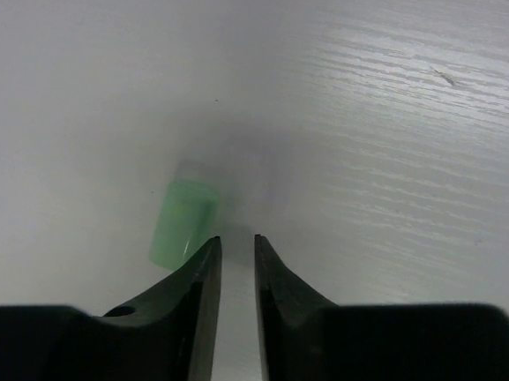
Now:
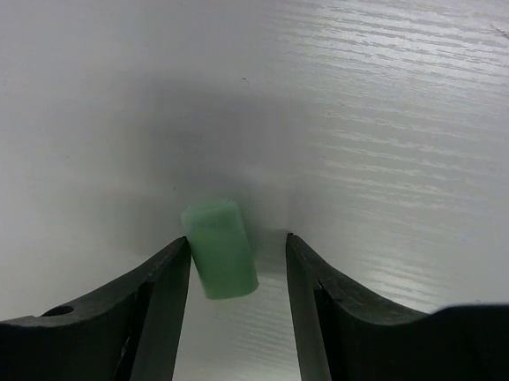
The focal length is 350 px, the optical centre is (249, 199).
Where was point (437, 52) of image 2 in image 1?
[384, 87]
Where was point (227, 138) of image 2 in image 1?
[199, 150]
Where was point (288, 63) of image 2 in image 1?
[254, 88]
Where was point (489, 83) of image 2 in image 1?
[430, 116]
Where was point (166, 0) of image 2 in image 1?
[154, 30]
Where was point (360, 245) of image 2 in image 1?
[314, 257]
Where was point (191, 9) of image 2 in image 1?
[175, 39]
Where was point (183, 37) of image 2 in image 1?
[167, 62]
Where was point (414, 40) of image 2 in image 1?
[363, 75]
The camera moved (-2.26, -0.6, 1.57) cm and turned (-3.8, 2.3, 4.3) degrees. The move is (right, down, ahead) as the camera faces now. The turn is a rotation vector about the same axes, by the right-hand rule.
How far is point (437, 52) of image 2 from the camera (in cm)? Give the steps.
Match in image 1: (384, 87)
Lens distortion: small
Corrected for the turn = (384, 87) rotated by (3.8, -2.3, -4.3) degrees = (362, 53)
Shift in x = 362 − 437 = -75 px
Pixels from centre = 362 − 249 = 113 px
Depth = (focal length × move right − pixels from centre × move ahead) / shift = (350 × (-2.26) − 113 × 1.57) / (-75) = (-791 − 177.41) / (-75) = -968.41 / (-75) = 12.9 cm
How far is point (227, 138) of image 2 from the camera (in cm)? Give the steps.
Match in image 1: (199, 150)
Lens distortion: small
Corrected for the turn = (199, 150) rotated by (3.8, -2.3, -4.3) degrees = (179, 130)
Shift in x = 179 − 227 = -48 px
Pixels from centre = 179 − 249 = -70 px
Depth = (focal length × move right − pixels from centre × move ahead) / shift = (350 × (-2.26) − (-70) × 1.57) / (-48) = (-791 − (-109.9)) / (-48) = -681.1 / (-48) = 14.2 cm
